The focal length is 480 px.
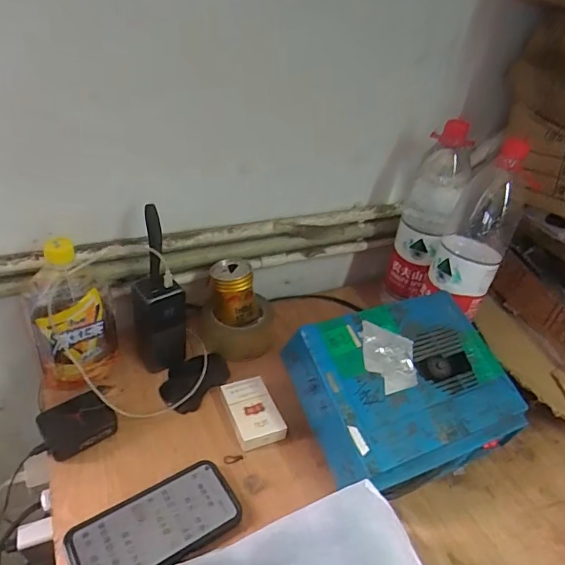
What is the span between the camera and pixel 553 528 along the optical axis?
0.549 metres

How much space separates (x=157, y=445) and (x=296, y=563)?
0.262 meters

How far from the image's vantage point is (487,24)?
71.5cm

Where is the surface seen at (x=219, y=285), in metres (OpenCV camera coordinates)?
(-0.086, 0.004, 0.657)

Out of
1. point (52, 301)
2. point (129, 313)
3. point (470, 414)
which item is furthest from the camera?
point (129, 313)

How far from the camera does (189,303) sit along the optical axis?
30.20 inches

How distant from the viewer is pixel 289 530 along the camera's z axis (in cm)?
38.6

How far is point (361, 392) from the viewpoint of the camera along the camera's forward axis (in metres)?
0.527

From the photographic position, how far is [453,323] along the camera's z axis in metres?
0.622

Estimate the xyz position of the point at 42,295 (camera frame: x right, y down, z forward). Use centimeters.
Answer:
(-29.7, 1.6, 59.8)

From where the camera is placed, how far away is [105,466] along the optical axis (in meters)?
0.552

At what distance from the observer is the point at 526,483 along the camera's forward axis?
1.935ft

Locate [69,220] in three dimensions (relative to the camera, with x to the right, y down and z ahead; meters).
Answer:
(-0.264, -0.076, 0.597)

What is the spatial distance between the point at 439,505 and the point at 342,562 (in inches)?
8.70

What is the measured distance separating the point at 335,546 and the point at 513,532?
0.278m

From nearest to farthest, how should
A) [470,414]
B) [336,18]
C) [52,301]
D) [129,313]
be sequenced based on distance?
[336,18] → [470,414] → [52,301] → [129,313]

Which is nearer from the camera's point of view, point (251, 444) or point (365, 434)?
point (365, 434)

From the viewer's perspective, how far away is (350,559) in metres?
0.376

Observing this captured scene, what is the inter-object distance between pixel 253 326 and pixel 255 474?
216 mm

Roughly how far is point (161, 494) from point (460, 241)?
1.672 ft

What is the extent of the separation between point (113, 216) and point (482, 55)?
23.72 inches

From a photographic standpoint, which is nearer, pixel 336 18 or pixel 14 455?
pixel 336 18
